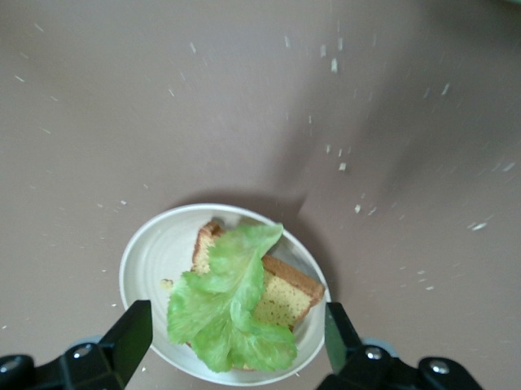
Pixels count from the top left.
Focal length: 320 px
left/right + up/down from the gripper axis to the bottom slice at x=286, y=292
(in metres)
Right 0.031 metres, then down 0.030 metres

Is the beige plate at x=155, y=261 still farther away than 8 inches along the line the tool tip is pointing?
No

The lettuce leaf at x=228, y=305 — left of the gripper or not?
Yes

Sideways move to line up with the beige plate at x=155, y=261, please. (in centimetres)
Left 9.1 centimetres

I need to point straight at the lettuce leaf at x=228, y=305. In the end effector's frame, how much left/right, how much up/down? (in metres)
Left 0.015 metres, then down 0.035 metres

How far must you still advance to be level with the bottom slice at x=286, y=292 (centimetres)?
9.2 centimetres

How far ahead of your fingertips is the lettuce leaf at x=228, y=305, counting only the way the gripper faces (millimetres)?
80 millimetres

